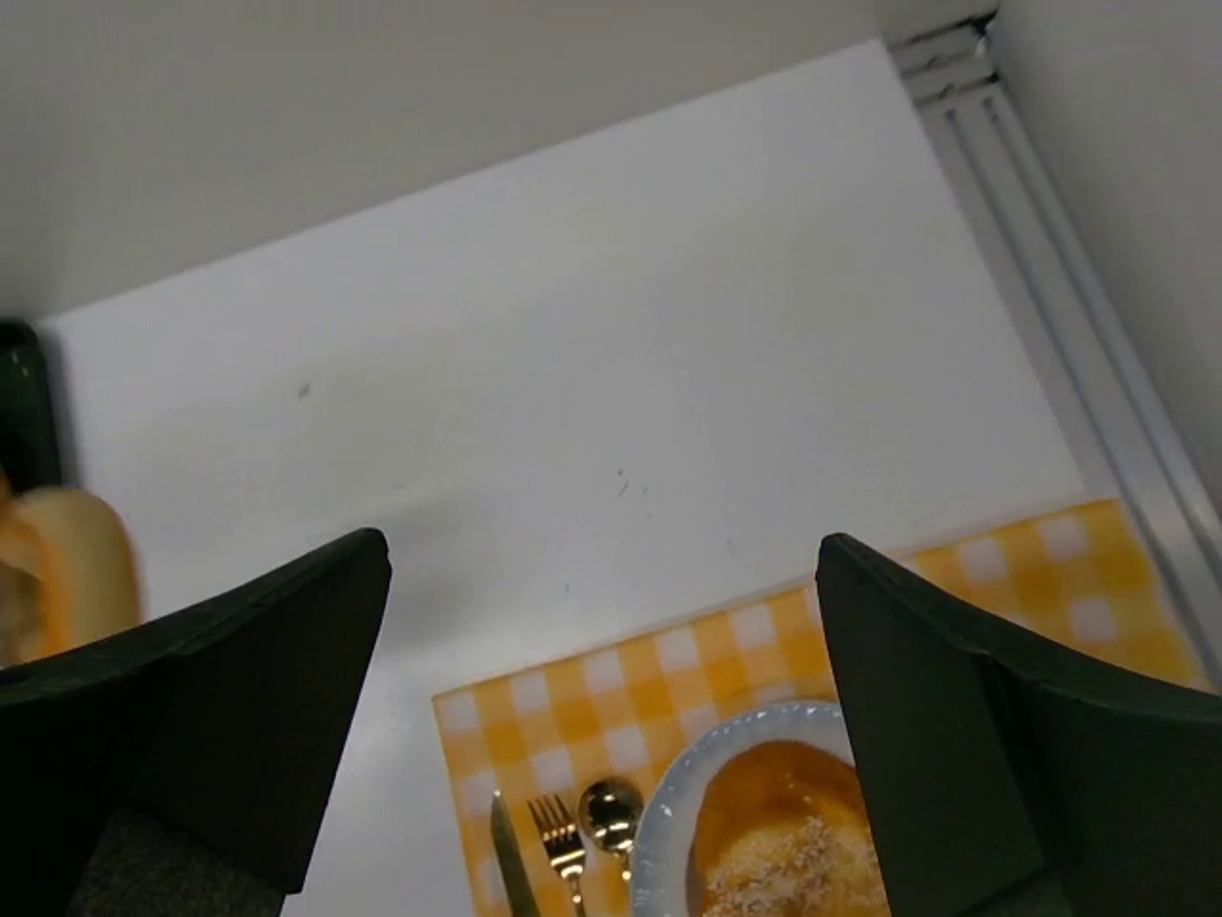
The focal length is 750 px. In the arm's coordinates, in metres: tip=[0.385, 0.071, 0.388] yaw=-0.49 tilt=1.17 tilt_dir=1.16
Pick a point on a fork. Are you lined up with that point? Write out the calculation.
Fork: at (554, 820)
Going straight down, the gripper lands at: (724, 638)
Offset right in the picture ~ -0.112 m
Offset up in the picture ~ -0.112 m
Picture right, in the arm's axes = (cos(yaw), sin(yaw)) = (cos(-0.49), sin(-0.49)) = (0.882, -0.471)
Picture up, in the arm's axes = (-sin(yaw), cos(yaw)) = (0.471, 0.882)
Move = offset right * picture right + offset up * picture up = -0.112 * (0.882, -0.471) + (-0.112) * (0.471, 0.882) = (-0.152, -0.046) m
Target = tip + move = (0.385, 0.071) + (-0.152, -0.046) = (0.233, 0.025) m
Length of the move = sqrt((-0.152)**2 + (-0.046)**2) = 0.159 m
Lined up (within 0.02 m)? 0.159 >= 0.02, so no
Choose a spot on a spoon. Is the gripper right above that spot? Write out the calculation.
Spoon: at (608, 810)
Going straight down, the gripper lands at: (724, 638)
Offset right in the picture ~ -0.075 m
Offset up in the picture ~ -0.104 m
Picture right, in the arm's axes = (cos(yaw), sin(yaw)) = (cos(-0.49), sin(-0.49)) = (0.882, -0.471)
Picture up, in the arm's axes = (-sin(yaw), cos(yaw)) = (0.471, 0.882)
Move = offset right * picture right + offset up * picture up = -0.075 * (0.882, -0.471) + (-0.104) * (0.471, 0.882) = (-0.115, -0.056) m
Target = tip + move = (0.385, 0.071) + (-0.115, -0.056) = (0.270, 0.015) m
Length of the move = sqrt((-0.115)**2 + (-0.056)**2) = 0.128 m
Lined up (within 0.02 m)? 0.128 >= 0.02, so no
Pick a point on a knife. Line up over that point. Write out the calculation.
Knife: at (516, 879)
Going straight down, the gripper lands at: (724, 638)
Offset right in the picture ~ -0.136 m
Offset up in the picture ~ -0.147 m
Picture right, in the arm's axes = (cos(yaw), sin(yaw)) = (cos(-0.49), sin(-0.49)) = (0.882, -0.471)
Picture up, in the arm's axes = (-sin(yaw), cos(yaw)) = (0.471, 0.882)
Move = offset right * picture right + offset up * picture up = -0.136 * (0.882, -0.471) + (-0.147) * (0.471, 0.882) = (-0.189, -0.066) m
Target = tip + move = (0.385, 0.071) + (-0.189, -0.066) = (0.196, 0.005) m
Length of the move = sqrt((-0.189)**2 + (-0.066)**2) = 0.200 m
Lined up before moving (within 0.02 m)? 0.200 >= 0.02, so no
